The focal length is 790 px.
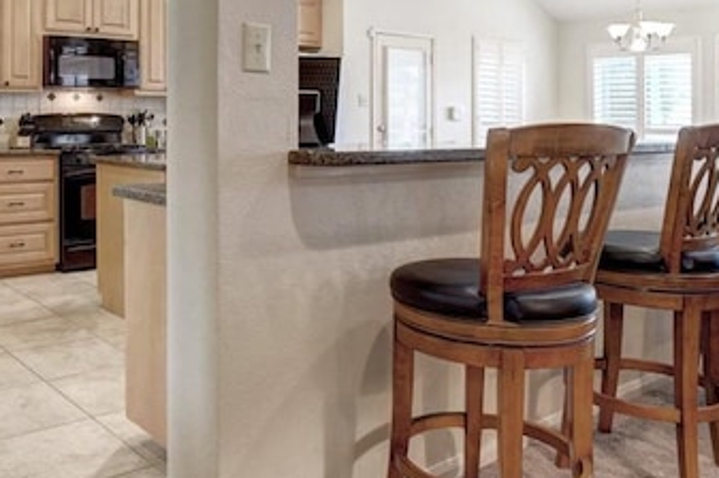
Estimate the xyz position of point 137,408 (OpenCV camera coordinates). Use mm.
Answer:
(-741, 564, 2565)

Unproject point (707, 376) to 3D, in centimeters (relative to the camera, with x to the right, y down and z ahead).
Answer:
(109, 43, 265)

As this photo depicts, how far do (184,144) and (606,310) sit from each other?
153 centimetres

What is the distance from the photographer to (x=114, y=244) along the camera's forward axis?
14.3 ft

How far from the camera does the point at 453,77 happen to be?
8394 mm

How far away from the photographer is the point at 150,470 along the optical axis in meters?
2.41

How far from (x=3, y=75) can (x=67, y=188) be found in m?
0.94

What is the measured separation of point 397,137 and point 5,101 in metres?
3.68

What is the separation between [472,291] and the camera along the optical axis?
1.75 m

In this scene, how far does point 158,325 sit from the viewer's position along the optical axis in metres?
2.36

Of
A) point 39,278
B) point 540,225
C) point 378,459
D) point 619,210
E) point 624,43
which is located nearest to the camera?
point 540,225

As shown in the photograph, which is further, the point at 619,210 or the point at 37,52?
the point at 37,52

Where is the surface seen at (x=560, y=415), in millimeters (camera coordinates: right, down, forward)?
(688, 613, 2867)

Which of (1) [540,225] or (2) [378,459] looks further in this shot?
(2) [378,459]

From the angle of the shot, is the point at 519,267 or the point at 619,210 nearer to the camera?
the point at 519,267

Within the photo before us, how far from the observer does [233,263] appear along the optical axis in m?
1.79

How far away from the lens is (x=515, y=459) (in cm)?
172

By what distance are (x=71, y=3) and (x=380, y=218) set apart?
4.67 meters

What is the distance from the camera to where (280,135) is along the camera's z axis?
6.09 feet

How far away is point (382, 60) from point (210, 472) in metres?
6.28

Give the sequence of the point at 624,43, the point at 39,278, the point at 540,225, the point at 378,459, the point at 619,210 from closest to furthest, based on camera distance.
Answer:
the point at 540,225
the point at 378,459
the point at 619,210
the point at 39,278
the point at 624,43

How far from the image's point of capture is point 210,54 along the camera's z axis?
1.75 m

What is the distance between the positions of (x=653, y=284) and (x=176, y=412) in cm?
140
